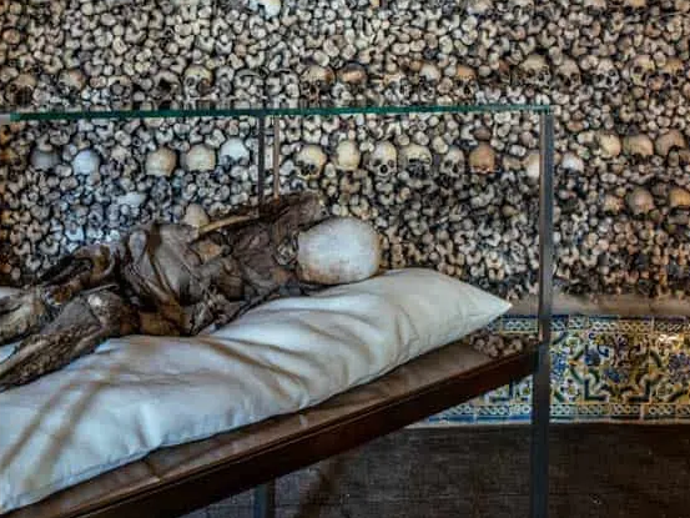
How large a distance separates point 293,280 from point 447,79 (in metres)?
2.04

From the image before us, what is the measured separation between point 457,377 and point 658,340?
2441 mm

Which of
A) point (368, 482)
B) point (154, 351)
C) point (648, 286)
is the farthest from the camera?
point (648, 286)

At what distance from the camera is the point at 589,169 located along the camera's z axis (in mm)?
4350

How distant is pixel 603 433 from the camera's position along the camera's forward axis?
432 centimetres

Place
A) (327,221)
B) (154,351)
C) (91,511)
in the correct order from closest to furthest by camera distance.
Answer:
1. (91,511)
2. (154,351)
3. (327,221)

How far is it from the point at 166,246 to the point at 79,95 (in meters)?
1.96

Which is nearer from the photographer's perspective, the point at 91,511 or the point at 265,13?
the point at 91,511

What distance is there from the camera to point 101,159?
4.06 meters

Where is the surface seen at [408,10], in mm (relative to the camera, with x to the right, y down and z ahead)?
(237, -929, 4239)

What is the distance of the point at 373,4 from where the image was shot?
4.20 meters

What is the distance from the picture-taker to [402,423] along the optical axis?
6.88 feet

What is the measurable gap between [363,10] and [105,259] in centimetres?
235

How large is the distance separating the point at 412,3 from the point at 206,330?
239 cm

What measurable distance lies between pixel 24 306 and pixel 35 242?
7.59 ft

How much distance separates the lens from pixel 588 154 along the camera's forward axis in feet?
14.3

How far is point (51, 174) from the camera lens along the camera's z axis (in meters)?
4.04

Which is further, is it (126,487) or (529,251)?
(529,251)

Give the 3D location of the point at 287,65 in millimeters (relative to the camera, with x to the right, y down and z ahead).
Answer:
(-212, -713, 4161)

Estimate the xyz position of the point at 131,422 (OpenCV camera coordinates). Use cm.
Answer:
(-31, 24, 164)

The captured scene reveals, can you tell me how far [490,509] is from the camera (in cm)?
350

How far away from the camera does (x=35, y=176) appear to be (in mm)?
4027
